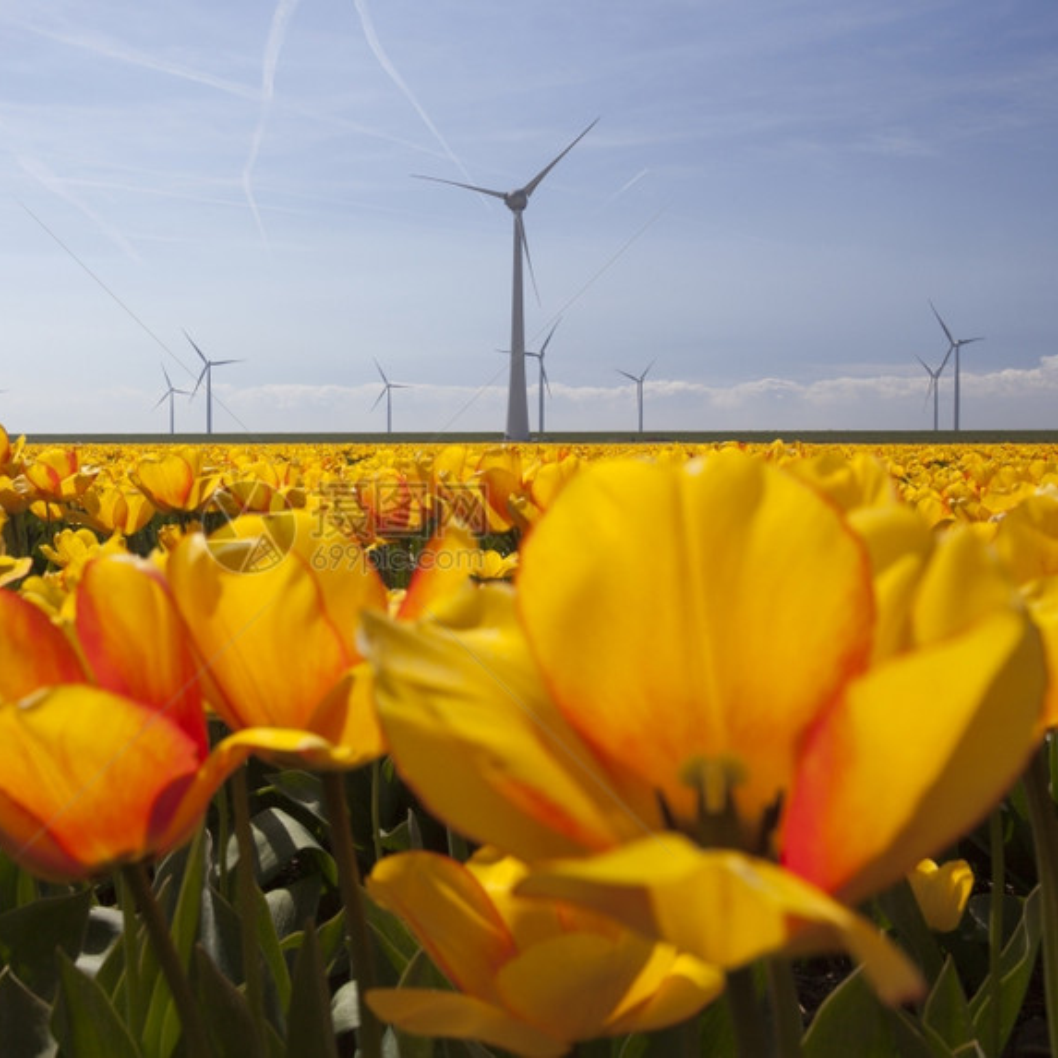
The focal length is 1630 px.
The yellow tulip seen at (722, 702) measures 9.3 centimetres across.
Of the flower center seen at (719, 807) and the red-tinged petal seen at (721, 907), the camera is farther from the flower center.
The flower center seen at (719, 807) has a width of 1.8 centimetres.
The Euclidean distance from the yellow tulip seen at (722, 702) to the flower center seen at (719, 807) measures 1.7 centimetres.
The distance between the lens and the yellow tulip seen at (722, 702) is 23.7 centimetres.
